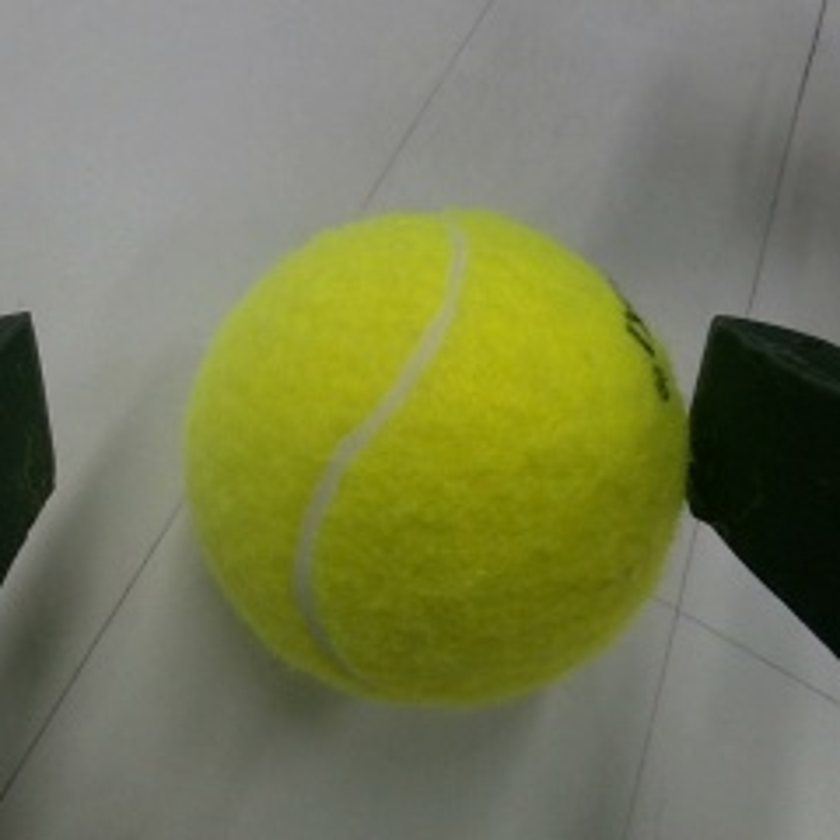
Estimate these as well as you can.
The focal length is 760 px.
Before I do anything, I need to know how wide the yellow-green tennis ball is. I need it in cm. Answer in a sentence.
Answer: That'd be about 5.6 cm.
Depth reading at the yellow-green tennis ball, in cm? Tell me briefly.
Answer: About 7.6 cm from the camera.
